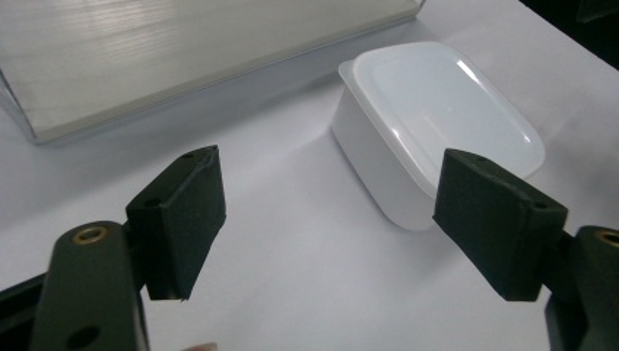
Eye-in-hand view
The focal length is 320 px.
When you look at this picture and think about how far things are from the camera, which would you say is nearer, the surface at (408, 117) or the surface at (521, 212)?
The surface at (521, 212)
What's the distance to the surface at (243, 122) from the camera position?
24.6 cm
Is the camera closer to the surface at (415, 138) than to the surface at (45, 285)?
No
